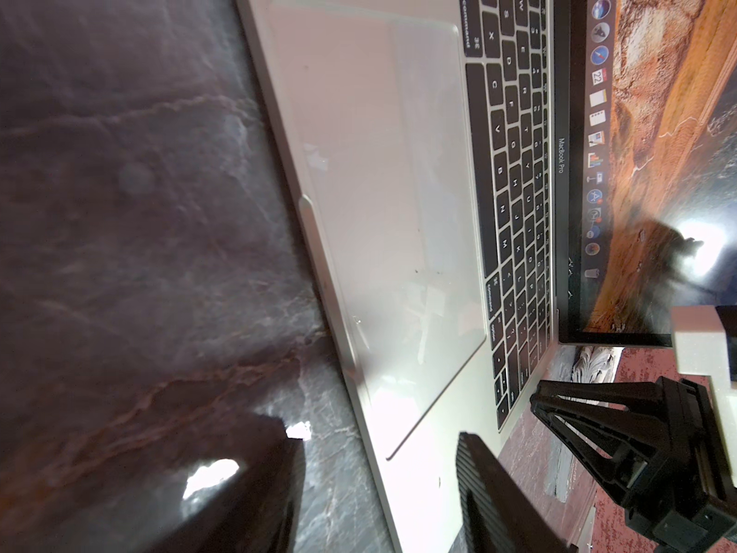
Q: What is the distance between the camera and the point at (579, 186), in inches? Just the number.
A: 8.7
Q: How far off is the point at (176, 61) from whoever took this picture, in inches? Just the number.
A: 2.7
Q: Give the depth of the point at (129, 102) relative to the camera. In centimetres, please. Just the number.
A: 6.3
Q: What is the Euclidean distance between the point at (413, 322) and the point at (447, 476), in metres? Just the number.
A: 0.085
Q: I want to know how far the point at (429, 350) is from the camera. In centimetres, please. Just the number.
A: 13.1
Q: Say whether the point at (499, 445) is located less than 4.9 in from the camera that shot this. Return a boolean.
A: false
